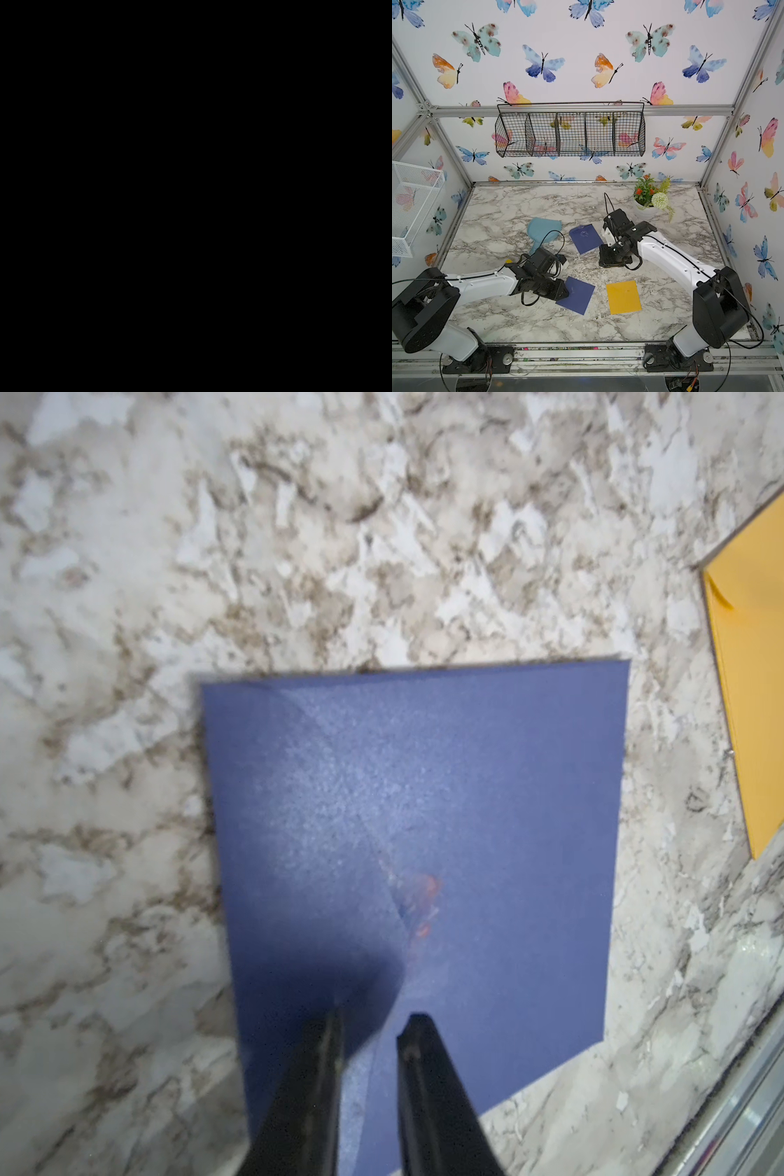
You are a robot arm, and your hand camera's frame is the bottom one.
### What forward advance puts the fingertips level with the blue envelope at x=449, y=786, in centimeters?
The blue envelope at x=449, y=786: 2.4 cm.

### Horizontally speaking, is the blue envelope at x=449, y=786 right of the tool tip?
yes

